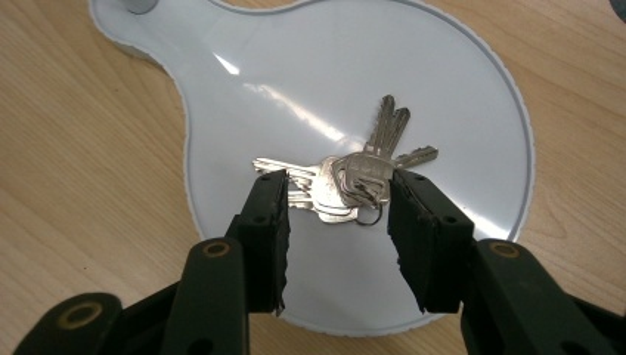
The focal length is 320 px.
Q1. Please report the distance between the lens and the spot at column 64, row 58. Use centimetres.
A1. 18.9 centimetres

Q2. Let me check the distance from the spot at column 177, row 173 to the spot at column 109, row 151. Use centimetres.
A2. 4.3 centimetres

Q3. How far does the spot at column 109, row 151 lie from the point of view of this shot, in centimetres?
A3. 18.2 centimetres

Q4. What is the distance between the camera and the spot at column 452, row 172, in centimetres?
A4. 15.4 centimetres

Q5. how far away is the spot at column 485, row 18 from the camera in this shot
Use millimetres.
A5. 169 millimetres

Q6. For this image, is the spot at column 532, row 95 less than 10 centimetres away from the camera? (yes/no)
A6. no

